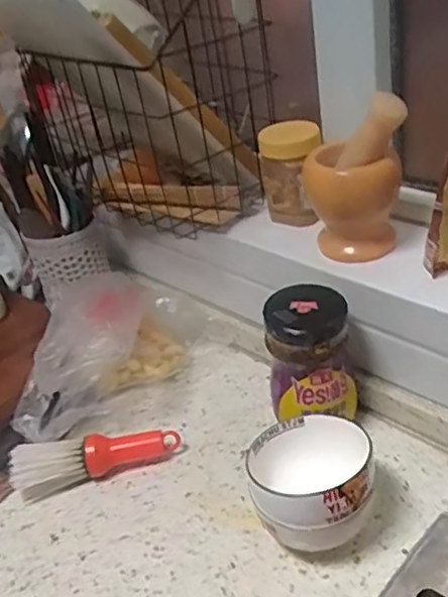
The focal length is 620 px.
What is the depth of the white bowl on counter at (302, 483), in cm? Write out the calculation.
Edges: (309, 414), (309, 552)
Physical span ≈ 12.2 cm
Span in the image = 552 - 414 = 138 px
Distance = focal length · physical span / span in the image = 620 · 12.2 / 138 = 54.8 cm
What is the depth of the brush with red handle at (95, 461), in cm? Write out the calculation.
Edges: (9, 472), (180, 448)
Physical span ≈ 17.6 cm
Span in the image = √((180 - 9)² + (472 - 448)²) = 173 px
Distance = focal length · physical span / span in the image = 620 · 17.6 / 173 = 63.1 cm
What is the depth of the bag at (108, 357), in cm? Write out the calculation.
Edges: (12, 426), (204, 318)
Physical span ≈ 24.8 cm
Span in the image = √((204 - 12)² + (426 - 318)²) = 220 px
Distance = focal length · physical span / span in the image = 620 · 24.8 / 220 = 69.9 cm
